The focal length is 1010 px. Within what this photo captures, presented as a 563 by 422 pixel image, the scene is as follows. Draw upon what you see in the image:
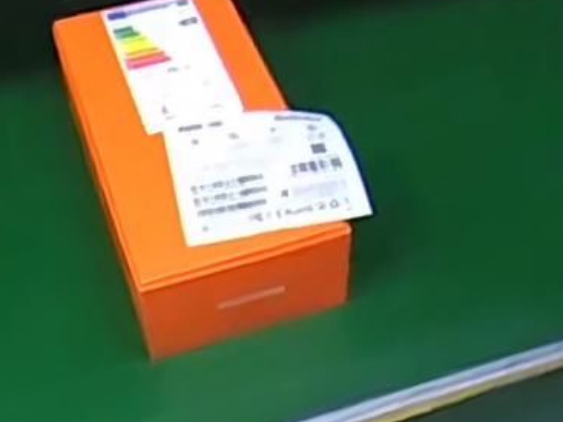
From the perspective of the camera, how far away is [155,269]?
1.437 feet

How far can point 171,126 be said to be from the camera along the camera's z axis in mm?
487

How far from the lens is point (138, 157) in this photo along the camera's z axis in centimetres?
47.3

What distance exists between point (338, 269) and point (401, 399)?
6.7 cm

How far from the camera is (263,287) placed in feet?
1.53

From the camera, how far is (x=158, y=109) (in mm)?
498

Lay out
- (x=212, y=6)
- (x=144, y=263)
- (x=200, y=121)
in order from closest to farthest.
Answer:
(x=144, y=263)
(x=200, y=121)
(x=212, y=6)

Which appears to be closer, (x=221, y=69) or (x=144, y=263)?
(x=144, y=263)

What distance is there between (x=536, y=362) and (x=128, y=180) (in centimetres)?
20.7

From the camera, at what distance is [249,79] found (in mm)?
521

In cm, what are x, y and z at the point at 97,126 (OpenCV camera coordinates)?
(-8.9, -4.1, 48.9)

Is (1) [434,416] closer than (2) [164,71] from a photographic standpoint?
Yes

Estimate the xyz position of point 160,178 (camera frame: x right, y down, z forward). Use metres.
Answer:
(-0.056, -0.015, 0.464)

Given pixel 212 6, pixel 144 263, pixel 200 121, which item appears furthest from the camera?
pixel 212 6

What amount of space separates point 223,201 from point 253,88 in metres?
0.09

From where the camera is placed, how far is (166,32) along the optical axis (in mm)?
539

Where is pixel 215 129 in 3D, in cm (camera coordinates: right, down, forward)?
(-3.1, -3.9, 48.2)

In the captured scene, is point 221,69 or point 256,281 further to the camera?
point 221,69

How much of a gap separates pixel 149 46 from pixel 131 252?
0.444 ft

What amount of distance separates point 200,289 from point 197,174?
57mm

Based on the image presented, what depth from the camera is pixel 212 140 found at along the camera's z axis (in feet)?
1.57

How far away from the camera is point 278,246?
45.2 centimetres

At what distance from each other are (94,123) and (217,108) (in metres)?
0.06
